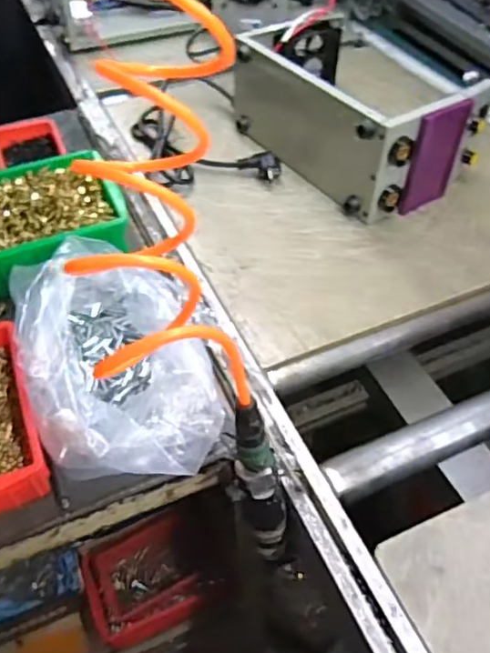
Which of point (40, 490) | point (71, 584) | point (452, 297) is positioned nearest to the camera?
point (40, 490)

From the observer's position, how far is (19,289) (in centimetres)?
63.2

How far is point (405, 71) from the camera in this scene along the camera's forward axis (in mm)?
1213

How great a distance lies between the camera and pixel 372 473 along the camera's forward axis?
0.586 meters

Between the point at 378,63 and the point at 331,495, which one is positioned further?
the point at 378,63

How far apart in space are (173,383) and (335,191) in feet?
1.434

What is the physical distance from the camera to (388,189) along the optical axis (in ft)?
2.611

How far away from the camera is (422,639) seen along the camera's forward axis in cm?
47.0

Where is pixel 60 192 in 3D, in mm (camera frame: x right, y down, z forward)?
(-254, -185, 771)

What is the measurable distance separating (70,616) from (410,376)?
64.6 centimetres

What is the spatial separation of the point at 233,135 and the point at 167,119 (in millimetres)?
119

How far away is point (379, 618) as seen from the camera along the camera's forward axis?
483 mm

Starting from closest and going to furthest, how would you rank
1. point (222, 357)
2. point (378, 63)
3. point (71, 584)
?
1. point (222, 357)
2. point (71, 584)
3. point (378, 63)

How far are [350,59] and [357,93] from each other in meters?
0.154

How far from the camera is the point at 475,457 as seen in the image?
84.5cm

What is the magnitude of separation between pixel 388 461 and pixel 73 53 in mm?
1125

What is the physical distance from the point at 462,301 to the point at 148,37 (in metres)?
0.967

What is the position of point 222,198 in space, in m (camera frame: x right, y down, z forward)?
(-0.035, -0.196, 0.868)

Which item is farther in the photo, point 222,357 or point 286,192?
point 286,192

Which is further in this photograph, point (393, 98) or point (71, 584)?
point (393, 98)

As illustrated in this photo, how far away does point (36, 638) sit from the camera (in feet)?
2.720

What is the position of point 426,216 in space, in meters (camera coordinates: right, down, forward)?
(0.264, -0.161, 0.841)

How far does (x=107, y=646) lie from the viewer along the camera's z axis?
815 mm
